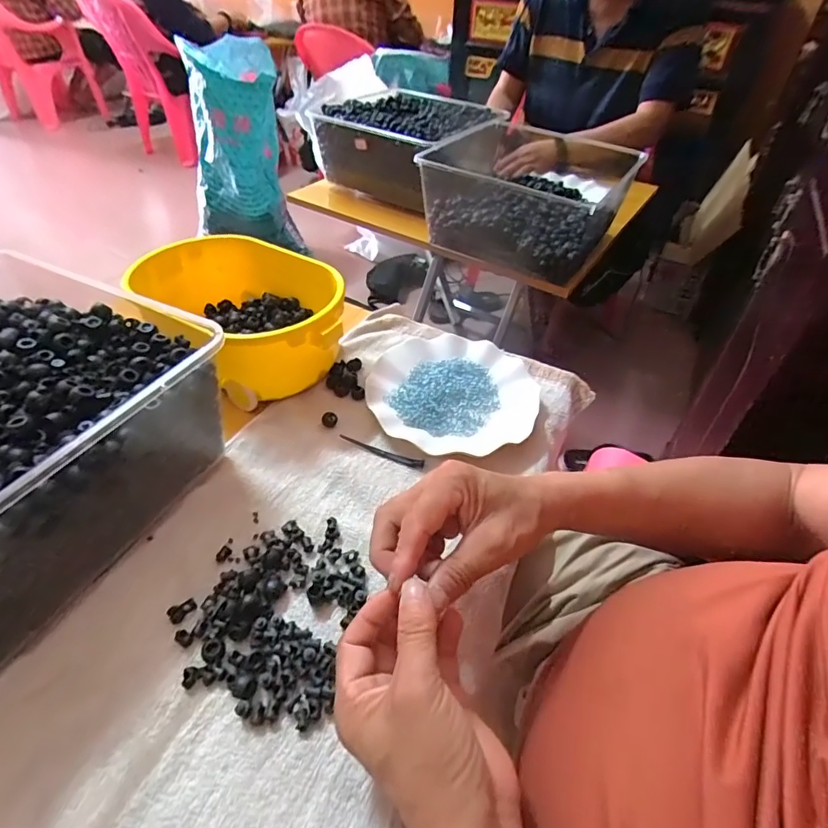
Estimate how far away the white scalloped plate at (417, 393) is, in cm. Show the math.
Opposite edges: (365, 392), (540, 392)
True size parallel to the image plane ≈ 19.6 cm
Apparent size = 540 - 365 = 175 px
Focal length ≈ 490 px
Depth = focal length · true size / apparent size = 490 · 19.6 / 175 = 54.9 cm
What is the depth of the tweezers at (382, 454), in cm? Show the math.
Opposite edges: (339, 436), (425, 463)
True size parallel to the image plane ≈ 9.0 cm
Apparent size = √((425 - 339)² + (463 - 436)²) = 90 px
Depth = focal length · true size / apparent size = 490 · 9.0 / 90 = 49.0 cm
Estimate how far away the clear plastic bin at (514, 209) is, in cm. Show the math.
Opposite edges: (414, 160), (618, 211)
True size parallel to the image plane ≈ 35.9 cm
Apparent size = √((618 - 414)² + (211 - 160)²) = 210 px
Depth = focal length · true size / apparent size = 490 · 35.9 / 210 = 83.8 cm
